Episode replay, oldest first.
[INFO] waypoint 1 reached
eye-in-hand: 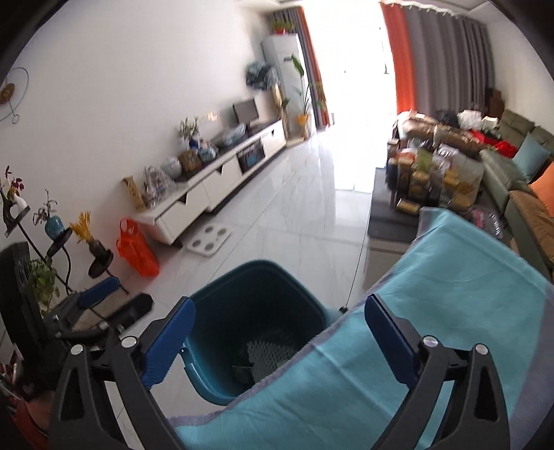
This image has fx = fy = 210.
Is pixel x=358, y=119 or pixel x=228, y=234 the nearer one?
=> pixel x=228, y=234
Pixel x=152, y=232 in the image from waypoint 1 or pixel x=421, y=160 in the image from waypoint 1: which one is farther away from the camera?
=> pixel x=152, y=232 in the image from waypoint 1
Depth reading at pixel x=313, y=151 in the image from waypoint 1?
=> ~9.0 ft
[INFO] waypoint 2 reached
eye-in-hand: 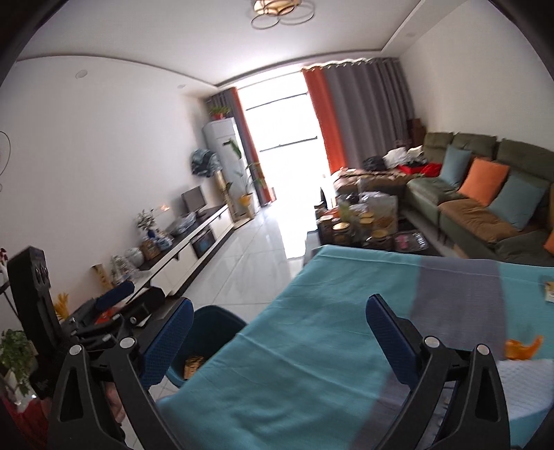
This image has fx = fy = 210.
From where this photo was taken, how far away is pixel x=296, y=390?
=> ~0.7 ft
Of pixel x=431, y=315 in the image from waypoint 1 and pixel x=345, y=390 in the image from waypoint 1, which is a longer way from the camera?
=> pixel x=431, y=315 in the image from waypoint 1
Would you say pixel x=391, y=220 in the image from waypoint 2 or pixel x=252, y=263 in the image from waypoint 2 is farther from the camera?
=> pixel x=252, y=263 in the image from waypoint 2
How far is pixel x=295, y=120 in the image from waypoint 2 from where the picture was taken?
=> ~12.8 ft
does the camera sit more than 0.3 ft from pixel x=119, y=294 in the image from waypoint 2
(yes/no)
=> yes
